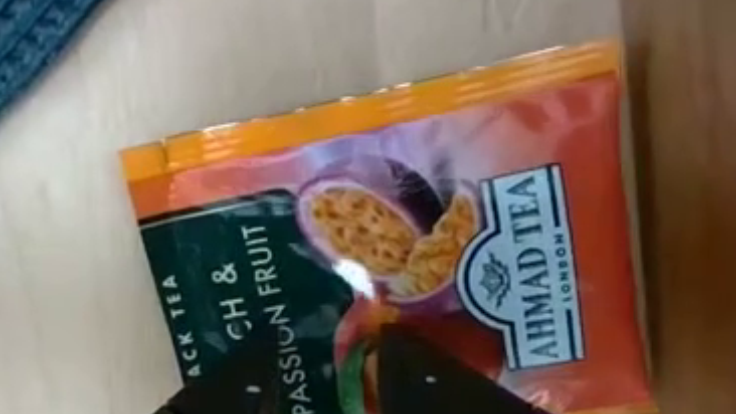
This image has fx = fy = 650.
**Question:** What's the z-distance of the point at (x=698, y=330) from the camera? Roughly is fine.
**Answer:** Approx. 0.10 m.

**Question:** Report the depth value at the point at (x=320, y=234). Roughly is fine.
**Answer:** Approx. 0.09 m.

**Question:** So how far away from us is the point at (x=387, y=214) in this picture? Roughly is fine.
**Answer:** Approx. 0.10 m.

